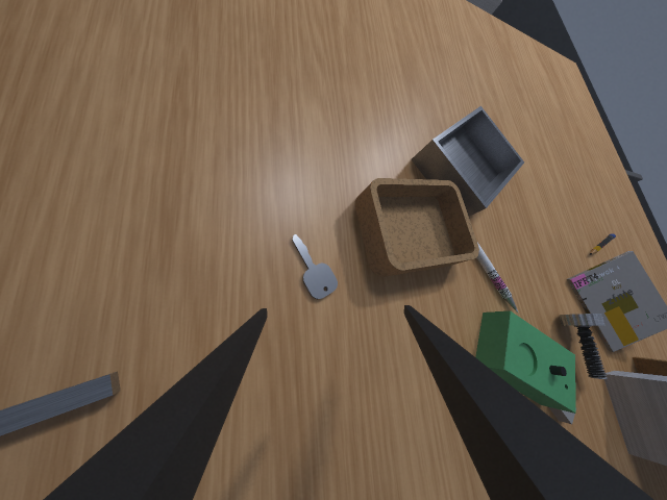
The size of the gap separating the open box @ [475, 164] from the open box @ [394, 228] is 0.01 m.
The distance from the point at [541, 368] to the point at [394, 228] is 0.19 m.
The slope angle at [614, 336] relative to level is 31 degrees.
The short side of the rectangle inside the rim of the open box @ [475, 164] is 0.08 m.
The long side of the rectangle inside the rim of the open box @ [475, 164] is 0.12 m.
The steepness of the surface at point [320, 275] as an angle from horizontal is 0 degrees.
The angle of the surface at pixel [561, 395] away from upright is 90 degrees.
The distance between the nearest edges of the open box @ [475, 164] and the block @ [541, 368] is 0.11 m.
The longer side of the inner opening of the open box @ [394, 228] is 0.10 m.
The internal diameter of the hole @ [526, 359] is 0.03 m.
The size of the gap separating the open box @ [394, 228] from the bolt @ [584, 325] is 0.16 m.
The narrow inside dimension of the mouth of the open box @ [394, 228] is 0.07 m.
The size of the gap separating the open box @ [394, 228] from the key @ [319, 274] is 0.04 m.
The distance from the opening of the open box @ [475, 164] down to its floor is 0.03 m.
